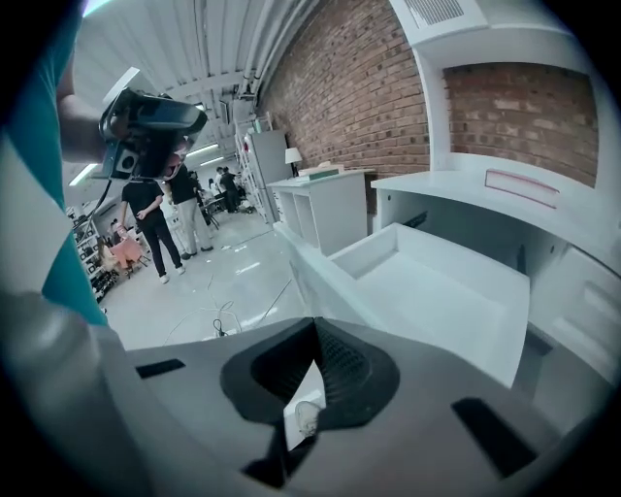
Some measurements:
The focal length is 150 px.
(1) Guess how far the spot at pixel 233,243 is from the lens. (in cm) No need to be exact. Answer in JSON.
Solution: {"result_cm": 225}
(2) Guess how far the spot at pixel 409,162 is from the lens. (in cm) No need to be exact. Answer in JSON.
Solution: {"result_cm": 74}
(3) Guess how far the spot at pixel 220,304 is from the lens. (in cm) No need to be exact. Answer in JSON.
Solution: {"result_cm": 111}
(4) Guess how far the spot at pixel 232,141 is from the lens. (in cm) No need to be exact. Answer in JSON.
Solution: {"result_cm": 440}
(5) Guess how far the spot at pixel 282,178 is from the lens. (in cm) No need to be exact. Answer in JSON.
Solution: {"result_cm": 212}
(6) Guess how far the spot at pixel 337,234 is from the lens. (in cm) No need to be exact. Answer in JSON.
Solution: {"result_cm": 106}
